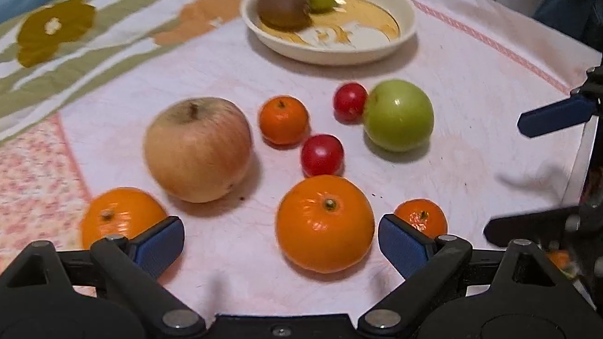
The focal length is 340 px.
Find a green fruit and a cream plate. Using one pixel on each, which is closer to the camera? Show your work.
Green fruit: pixel (398, 112), depth ≈ 22.8 cm
Cream plate: pixel (370, 21), depth ≈ 38.0 cm
Depths: 22.8 < 38.0
Closer to the camera: green fruit
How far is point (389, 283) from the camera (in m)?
0.189
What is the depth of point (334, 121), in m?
0.281
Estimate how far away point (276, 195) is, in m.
0.236
